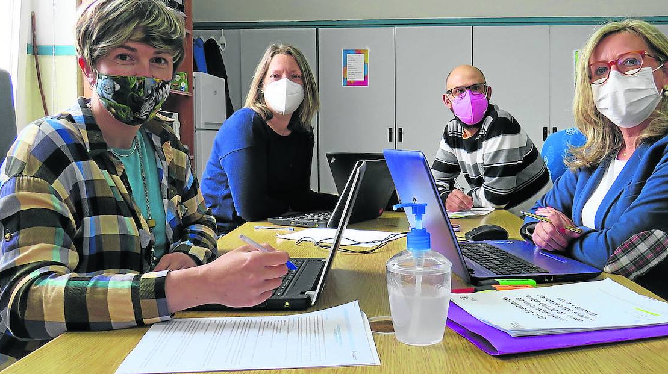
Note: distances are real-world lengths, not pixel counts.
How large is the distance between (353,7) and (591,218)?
11.2 ft

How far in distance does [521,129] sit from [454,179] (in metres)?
0.41

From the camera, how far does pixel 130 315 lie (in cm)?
80

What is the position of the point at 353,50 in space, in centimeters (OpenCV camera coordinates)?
(15, -103, 429)

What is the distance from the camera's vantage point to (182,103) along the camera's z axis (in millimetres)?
3825

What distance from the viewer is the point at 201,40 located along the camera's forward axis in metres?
4.17

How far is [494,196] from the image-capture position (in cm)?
236

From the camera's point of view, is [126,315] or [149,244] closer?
[126,315]

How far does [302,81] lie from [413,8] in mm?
2364

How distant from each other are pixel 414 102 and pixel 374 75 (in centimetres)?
36

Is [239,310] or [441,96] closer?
[239,310]

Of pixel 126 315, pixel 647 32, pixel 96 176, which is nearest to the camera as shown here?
pixel 126 315

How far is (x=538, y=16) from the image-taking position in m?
4.33

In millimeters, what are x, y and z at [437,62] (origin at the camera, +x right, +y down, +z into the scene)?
(770, -926, 4214)

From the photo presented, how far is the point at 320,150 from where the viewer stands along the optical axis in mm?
4363

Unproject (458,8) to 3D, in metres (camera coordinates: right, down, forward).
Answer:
(0.98, -1.40, 4.42)

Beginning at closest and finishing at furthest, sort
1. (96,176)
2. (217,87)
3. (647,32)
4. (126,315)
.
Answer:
(126,315), (96,176), (647,32), (217,87)

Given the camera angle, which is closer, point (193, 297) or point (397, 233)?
point (193, 297)

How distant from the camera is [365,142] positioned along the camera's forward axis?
14.1 feet

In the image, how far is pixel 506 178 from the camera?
2447 mm

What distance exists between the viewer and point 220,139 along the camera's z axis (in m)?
2.23

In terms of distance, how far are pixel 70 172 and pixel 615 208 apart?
3.84 ft

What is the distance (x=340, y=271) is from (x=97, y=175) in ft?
1.61
